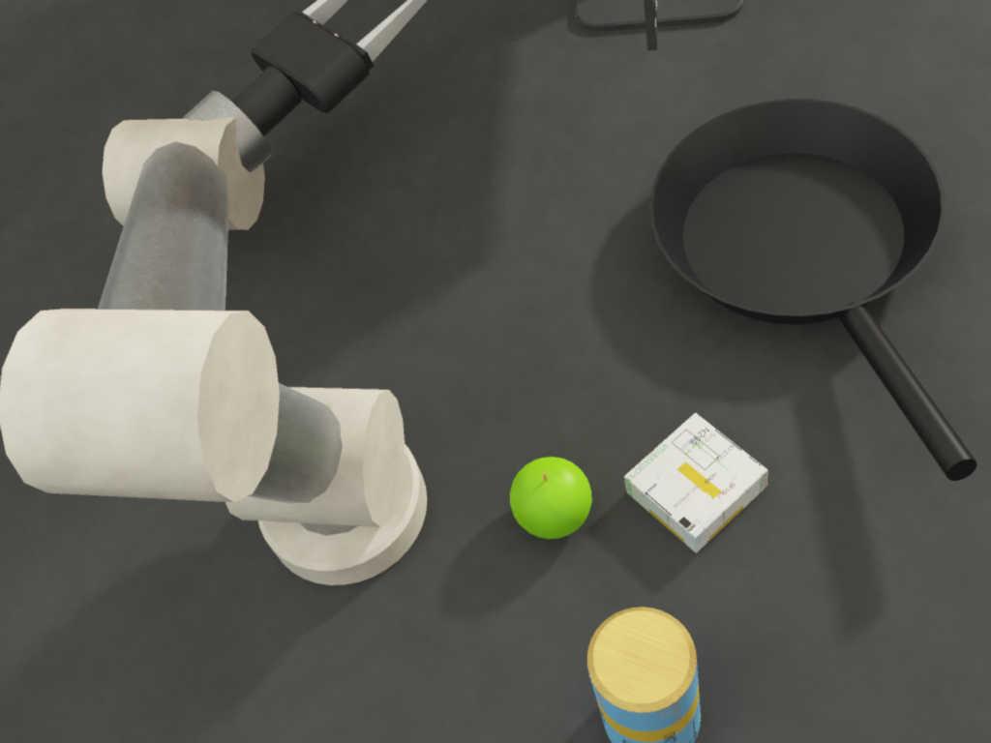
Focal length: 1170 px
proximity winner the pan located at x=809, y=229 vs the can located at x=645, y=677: can
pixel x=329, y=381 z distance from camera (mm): 1009
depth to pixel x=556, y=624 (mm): 853
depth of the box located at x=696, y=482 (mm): 868
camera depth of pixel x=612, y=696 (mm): 694
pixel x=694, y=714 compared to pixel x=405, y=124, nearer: pixel x=694, y=714
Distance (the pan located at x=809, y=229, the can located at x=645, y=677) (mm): 473
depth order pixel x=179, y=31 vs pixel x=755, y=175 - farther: pixel x=179, y=31
